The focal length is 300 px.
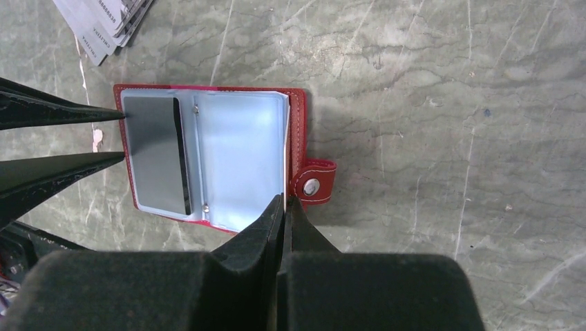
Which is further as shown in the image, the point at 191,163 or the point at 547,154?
the point at 191,163

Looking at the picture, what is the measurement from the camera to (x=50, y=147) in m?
0.289

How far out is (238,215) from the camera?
0.689 feet

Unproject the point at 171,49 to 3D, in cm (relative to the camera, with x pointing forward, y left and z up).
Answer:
(20.0, 8.6, 7.7)

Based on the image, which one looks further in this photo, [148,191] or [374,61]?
[148,191]

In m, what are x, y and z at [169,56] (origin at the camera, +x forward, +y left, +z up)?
(0.202, 0.087, 0.073)

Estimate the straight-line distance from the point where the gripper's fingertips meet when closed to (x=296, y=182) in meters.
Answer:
0.024

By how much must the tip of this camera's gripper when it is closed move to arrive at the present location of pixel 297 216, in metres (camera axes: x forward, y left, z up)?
(-0.038, -0.005, -0.001)

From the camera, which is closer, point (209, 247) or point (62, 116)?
point (62, 116)

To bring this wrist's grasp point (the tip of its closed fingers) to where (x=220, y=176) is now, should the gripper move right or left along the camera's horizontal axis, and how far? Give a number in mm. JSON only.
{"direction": "left", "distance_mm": 48}

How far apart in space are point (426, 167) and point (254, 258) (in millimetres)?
117

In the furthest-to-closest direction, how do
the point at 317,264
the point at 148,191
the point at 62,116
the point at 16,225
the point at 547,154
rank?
1. the point at 16,225
2. the point at 148,191
3. the point at 62,116
4. the point at 547,154
5. the point at 317,264

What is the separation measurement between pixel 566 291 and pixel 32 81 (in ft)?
1.372

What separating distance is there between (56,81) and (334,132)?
0.252 m

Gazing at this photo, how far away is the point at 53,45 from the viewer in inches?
9.66

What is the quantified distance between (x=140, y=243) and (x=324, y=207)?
0.189m

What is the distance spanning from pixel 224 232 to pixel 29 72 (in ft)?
0.771

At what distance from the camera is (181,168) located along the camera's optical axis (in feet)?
0.697

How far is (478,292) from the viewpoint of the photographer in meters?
0.164

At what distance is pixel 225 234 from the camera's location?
228mm

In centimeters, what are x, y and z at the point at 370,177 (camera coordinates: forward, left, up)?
(17.0, -4.1, -0.8)

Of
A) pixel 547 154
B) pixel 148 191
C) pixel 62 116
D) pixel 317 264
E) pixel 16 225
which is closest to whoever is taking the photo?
pixel 317 264

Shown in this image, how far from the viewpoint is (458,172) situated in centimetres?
15.1

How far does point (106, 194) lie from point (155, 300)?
0.963ft

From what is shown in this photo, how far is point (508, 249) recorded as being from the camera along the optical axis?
0.499 ft

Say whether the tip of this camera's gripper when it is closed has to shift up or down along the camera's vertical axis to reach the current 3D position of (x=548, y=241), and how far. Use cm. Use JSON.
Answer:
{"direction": "down", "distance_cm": 1.9}

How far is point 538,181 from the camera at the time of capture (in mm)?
139
